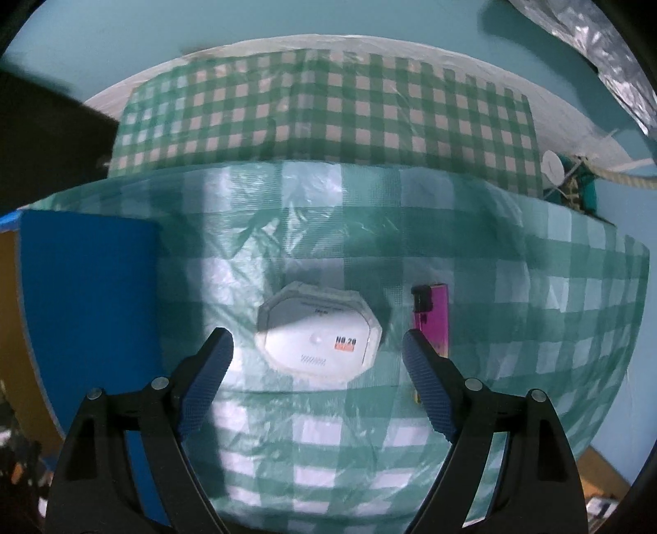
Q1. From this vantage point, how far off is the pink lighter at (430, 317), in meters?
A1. Approx. 0.134 m.

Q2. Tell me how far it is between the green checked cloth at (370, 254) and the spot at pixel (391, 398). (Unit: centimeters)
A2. Approx. 9.9 cm.

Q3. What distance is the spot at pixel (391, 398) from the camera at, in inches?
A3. Approx. 5.9 in.

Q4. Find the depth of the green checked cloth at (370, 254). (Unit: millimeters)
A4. Approx. 144 mm.

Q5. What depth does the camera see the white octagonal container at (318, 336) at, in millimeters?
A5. Approx. 130 mm.

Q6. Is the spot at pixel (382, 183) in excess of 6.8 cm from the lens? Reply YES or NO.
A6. YES.

